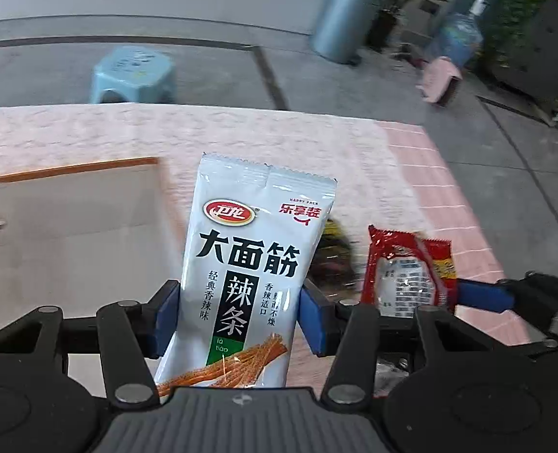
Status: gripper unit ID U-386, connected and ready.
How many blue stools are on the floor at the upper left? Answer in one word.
One
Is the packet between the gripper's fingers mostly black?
No, it's mostly white.
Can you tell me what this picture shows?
A black gripper holds a white packet of spicy strips above a table with a patterned cloth, with a pale box, a torn-looking red packet and a blue stool also in view.
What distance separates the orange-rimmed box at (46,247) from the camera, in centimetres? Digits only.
33.6
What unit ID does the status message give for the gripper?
U-386
